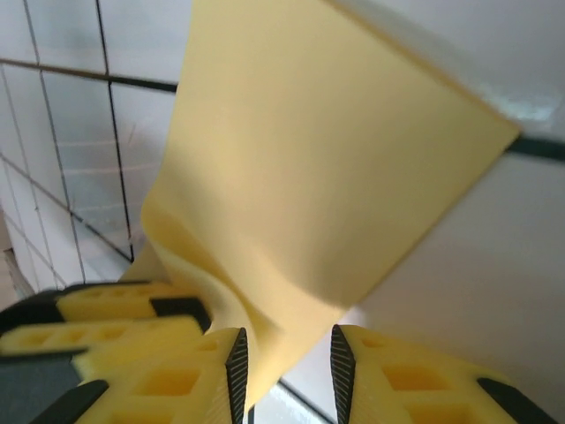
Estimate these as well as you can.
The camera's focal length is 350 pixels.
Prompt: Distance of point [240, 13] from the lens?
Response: Looks like 0.096 metres.

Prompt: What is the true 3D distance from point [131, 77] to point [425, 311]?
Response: Roughly 0.141 metres.

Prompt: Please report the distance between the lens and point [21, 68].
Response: Roughly 0.247 metres.

